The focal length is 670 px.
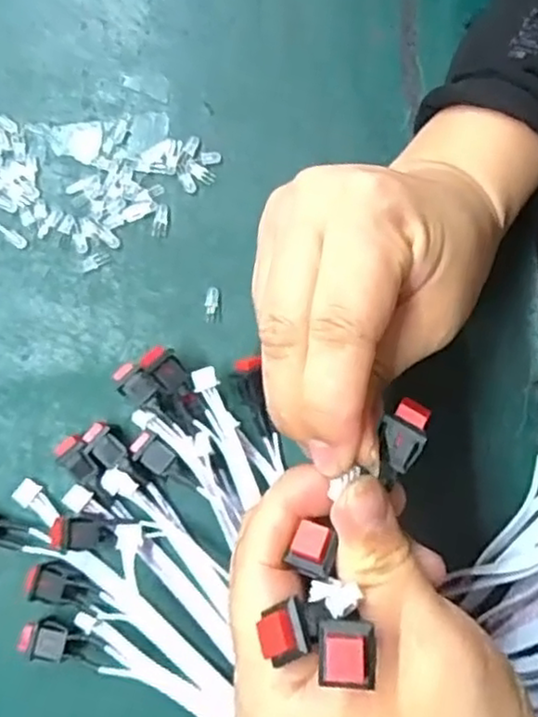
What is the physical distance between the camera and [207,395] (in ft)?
0.933

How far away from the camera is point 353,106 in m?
0.301

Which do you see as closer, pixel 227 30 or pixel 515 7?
pixel 515 7

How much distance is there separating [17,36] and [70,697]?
293 millimetres

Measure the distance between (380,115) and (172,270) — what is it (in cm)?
12.1

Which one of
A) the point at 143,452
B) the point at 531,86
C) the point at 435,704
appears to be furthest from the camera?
the point at 143,452

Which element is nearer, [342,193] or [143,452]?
[342,193]

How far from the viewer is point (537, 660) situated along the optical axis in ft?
0.909

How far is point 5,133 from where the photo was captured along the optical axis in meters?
0.311

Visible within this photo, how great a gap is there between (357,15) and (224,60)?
0.070 meters

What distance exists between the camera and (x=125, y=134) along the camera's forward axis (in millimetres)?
308

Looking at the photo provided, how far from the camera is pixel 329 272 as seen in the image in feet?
0.608

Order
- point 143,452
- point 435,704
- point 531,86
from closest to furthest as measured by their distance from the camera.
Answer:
point 435,704, point 531,86, point 143,452

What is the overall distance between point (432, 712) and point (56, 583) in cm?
16.4

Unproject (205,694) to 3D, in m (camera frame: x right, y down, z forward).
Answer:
(-0.023, 0.121, 0.285)

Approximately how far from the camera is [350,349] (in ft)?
0.602

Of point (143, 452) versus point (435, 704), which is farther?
point (143, 452)

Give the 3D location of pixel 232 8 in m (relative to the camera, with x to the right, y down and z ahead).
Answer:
(-0.018, -0.171, 0.304)

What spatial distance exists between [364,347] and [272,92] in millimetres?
173

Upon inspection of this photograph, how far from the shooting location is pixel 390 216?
0.186 m

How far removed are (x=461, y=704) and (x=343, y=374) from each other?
86mm

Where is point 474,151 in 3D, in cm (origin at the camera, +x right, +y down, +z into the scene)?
(7.7, -7.8, 23.7)

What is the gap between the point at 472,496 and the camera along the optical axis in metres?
0.297
